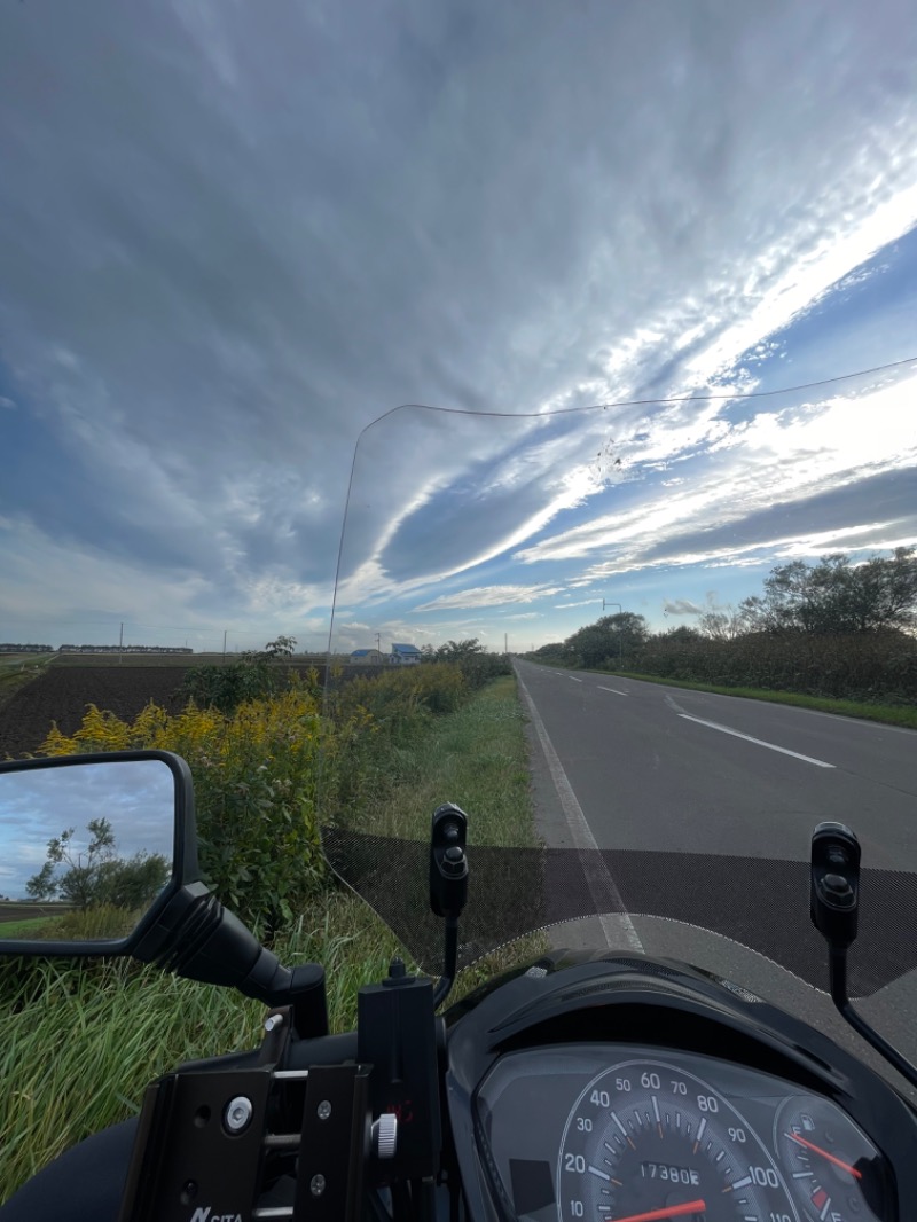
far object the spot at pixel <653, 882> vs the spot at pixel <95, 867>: spot at pixel <653, 882>
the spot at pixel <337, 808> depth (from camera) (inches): 23.3
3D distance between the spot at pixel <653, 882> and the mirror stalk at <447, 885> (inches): 6.1
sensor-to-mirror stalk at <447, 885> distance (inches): 16.9
